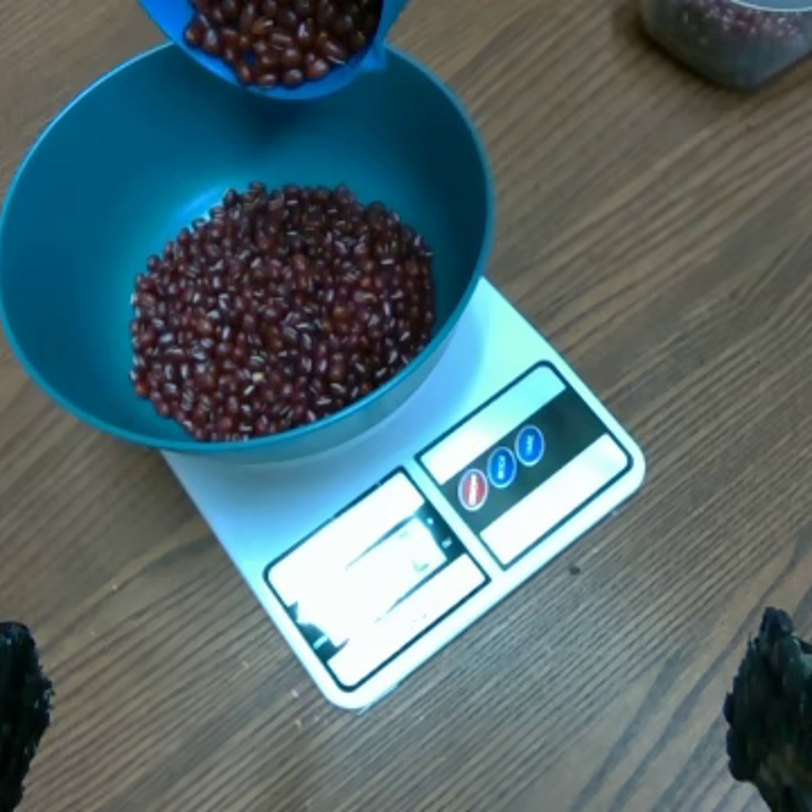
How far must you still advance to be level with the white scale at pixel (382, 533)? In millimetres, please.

161

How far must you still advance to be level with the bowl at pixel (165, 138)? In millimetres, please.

239

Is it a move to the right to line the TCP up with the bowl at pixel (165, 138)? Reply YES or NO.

NO.

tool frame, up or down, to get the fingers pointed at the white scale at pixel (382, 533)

down

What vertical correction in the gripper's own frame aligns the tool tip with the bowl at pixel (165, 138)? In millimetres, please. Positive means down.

-40

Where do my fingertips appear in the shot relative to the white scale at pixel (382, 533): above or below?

Below.

